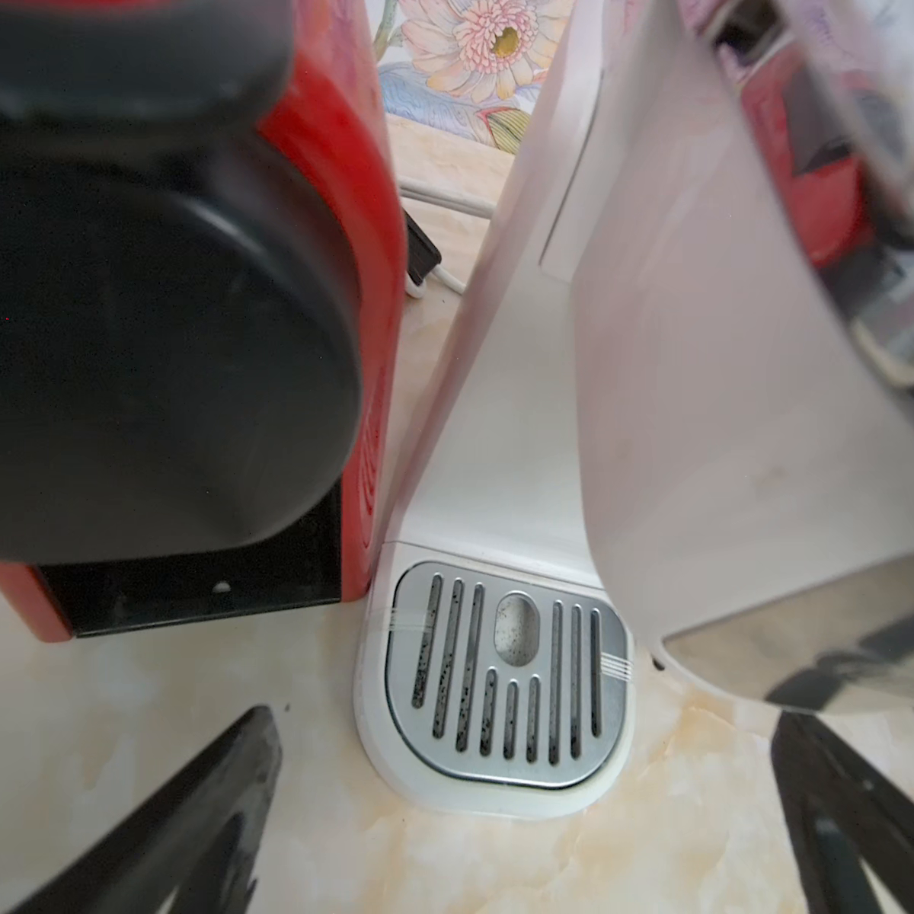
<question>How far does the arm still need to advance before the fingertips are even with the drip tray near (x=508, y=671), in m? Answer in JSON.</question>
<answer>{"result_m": 0.080}</answer>
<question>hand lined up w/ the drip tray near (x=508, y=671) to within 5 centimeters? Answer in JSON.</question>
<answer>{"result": false}</answer>
